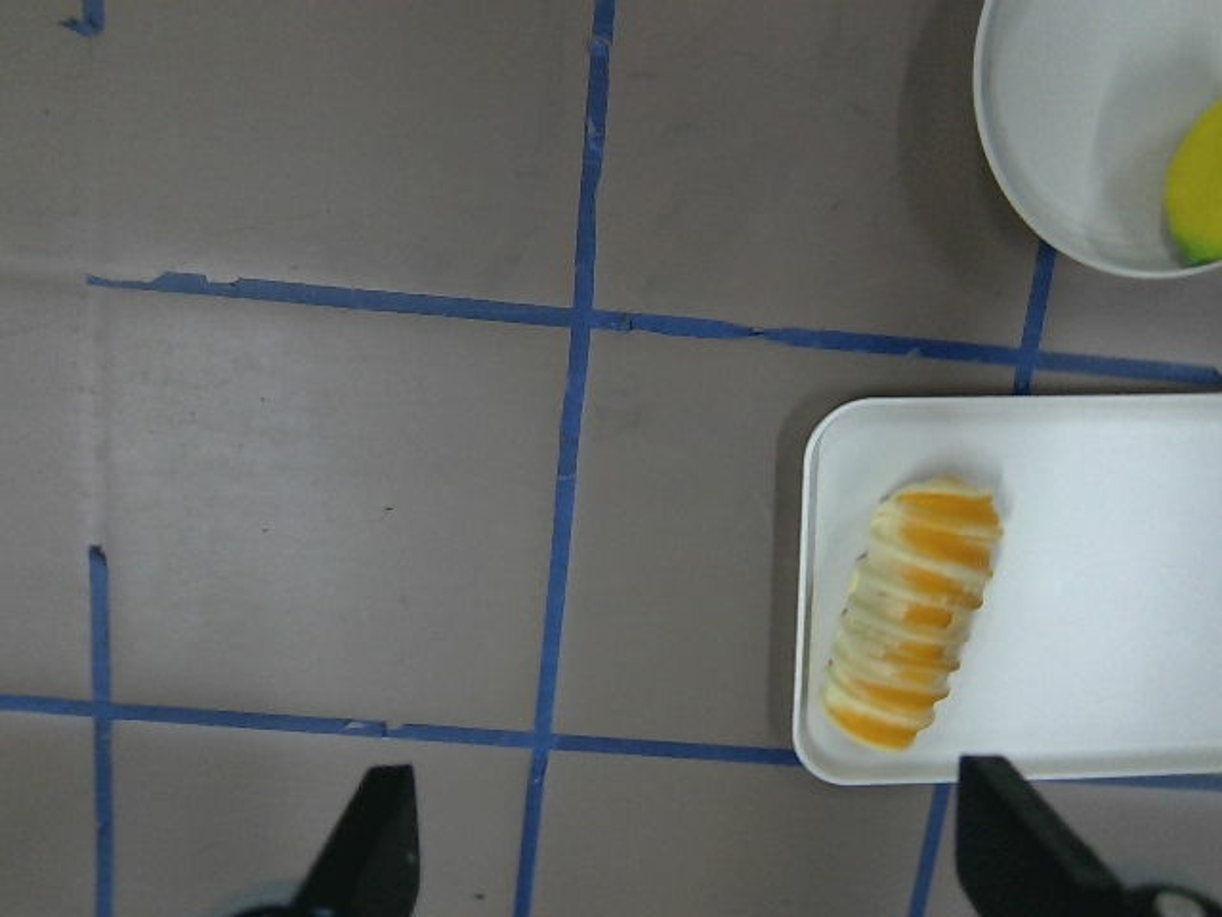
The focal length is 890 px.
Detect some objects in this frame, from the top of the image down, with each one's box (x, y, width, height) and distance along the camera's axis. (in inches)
1. white bowl: [974, 0, 248, 279]; 17.2 in
2. white rectangular tray: [792, 395, 430, 388]; 19.8 in
3. yellow bread roll: [821, 478, 181, 273]; 17.7 in

